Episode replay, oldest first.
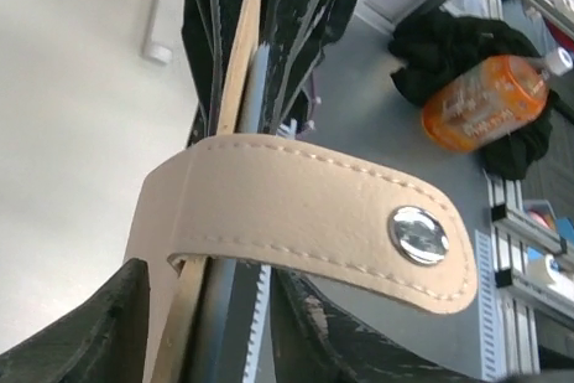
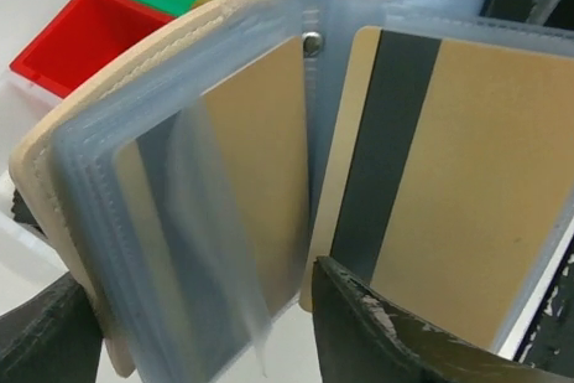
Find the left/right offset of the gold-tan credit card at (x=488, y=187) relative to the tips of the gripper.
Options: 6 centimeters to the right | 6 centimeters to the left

6 centimeters to the right

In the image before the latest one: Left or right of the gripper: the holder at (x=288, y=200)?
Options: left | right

right

